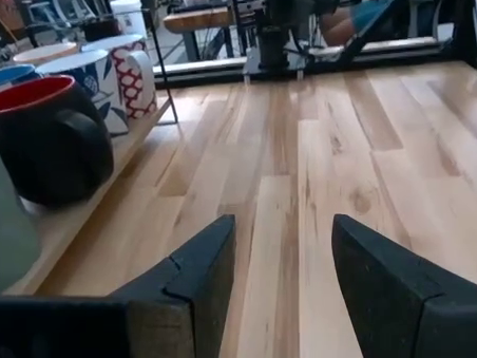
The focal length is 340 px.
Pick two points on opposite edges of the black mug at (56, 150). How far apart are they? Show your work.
True span ≈ 12.7 cm
Edges: (14, 86), (87, 196)
Apparent span = √((87 − 14)² + (196 − 86)²) = 132 px
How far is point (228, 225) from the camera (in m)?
0.096
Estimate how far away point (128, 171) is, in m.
0.471
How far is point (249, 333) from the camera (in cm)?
25.1
